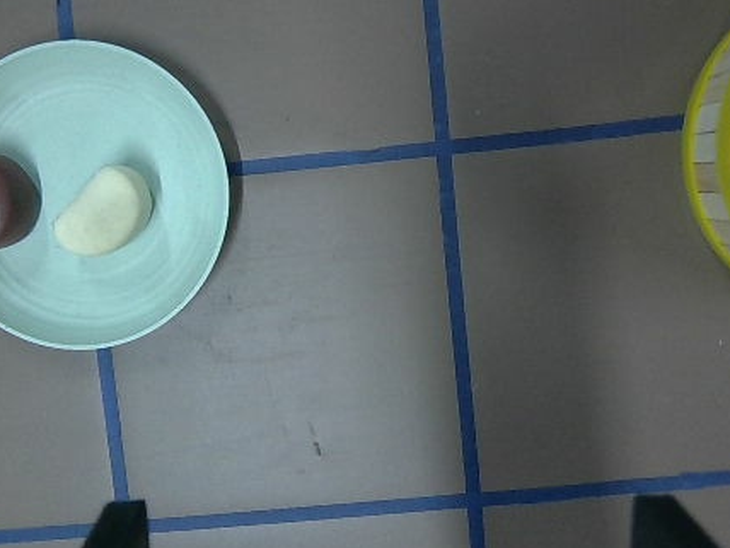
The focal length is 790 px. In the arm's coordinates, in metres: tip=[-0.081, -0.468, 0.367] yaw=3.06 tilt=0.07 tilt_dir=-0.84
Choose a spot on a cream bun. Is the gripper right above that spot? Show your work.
Cream bun: pixel (104, 210)
Spot straight below the gripper: (372, 287)
Gap right in the picture ≈ -0.167 m
Gap up in the picture ≈ 0.055 m
Picture right, in the arm's axes = (cos(yaw), sin(yaw)) = (cos(3.06), sin(3.06)) = (-0.997, 0.082)
Picture up, in the arm's axes = (-sin(yaw), cos(yaw)) = (-0.082, -0.997)
Move = gap right · picture right + gap up · picture up = -0.167 · (-0.997, 0.082) + 0.055 · (-0.082, -0.997) = (0.162, -0.069) m
New position = tip + move = (-0.081, -0.468) + (0.162, -0.069) = (0.081, -0.537) m
Length of the move = √(0.162² + (-0.069)²) = 0.176 m
Lined up (within 0.02 m)? 0.176 ≥ 0.02, so no
